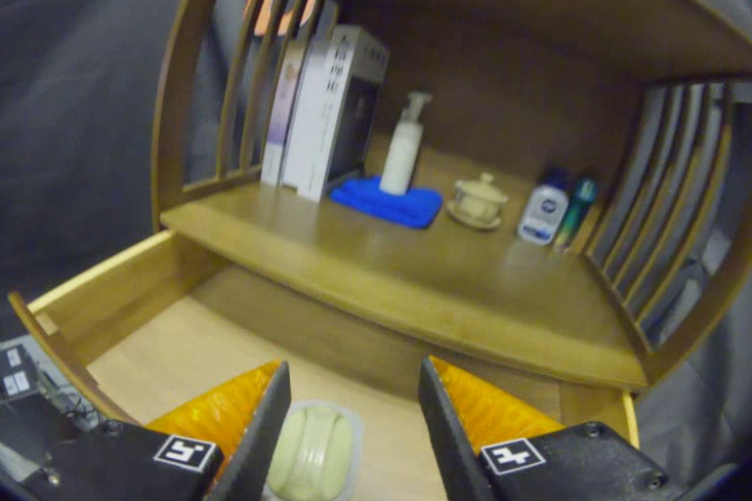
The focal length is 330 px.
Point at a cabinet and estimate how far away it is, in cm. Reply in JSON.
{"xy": [417, 276], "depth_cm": 30.0}
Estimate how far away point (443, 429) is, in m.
0.092
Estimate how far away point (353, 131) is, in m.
0.457
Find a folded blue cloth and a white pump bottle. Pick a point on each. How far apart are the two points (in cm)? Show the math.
Folded blue cloth: at (386, 204), depth ≈ 42.6 cm
White pump bottle: at (405, 144), depth ≈ 48.5 cm
Difference across the image ≈ 11.7 cm
Depth difference = 48.5 - 42.6 = 5.9 cm
Distance = √(difference across the image² + depth difference²) = √(11.7² + 5.9²) = 13.1 cm
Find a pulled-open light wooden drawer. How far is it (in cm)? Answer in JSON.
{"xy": [130, 296], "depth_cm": 26.6}
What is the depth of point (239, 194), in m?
0.403
